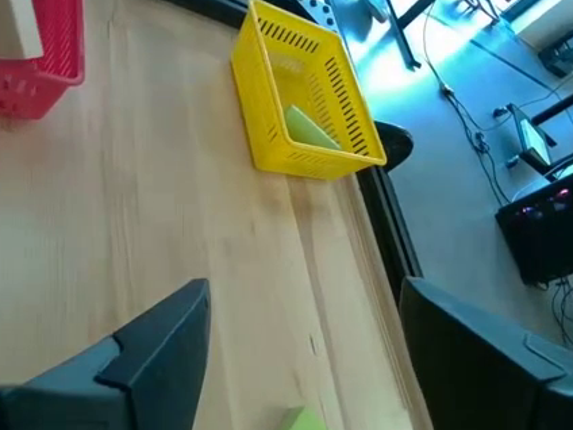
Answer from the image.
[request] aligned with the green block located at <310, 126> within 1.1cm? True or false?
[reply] false
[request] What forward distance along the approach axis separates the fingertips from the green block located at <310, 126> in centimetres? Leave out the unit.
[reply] 29.4
